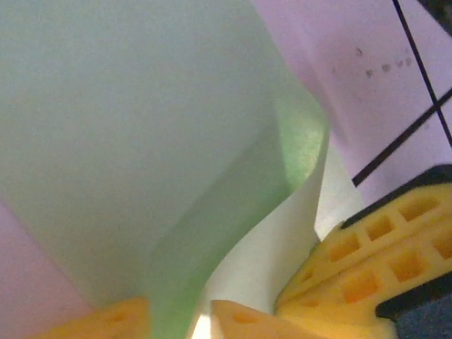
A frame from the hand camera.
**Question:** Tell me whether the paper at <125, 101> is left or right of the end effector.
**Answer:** left

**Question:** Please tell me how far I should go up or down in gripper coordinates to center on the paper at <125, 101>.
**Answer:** 0.049 m up

